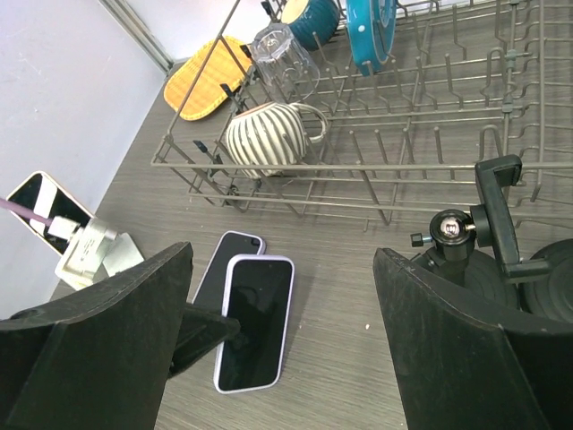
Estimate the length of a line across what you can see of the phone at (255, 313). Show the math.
True span ≈ 15.0 cm
Edge pixels: (246, 390), (262, 255)
Span in the image = √((262 − 246)² + (390 − 255)²) = 136 px
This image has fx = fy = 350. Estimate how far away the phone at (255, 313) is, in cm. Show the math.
Distance from the camera = focal length × true span / span in the image = 350 × 15.0 / 136 = 38.6 cm
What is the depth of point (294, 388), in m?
0.39
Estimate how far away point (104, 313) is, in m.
0.08
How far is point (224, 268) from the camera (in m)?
0.49
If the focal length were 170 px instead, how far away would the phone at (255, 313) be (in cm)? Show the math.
Distance from the camera = focal length × true span / span in the image = 170 × 15.0 / 136 = 18.8 cm
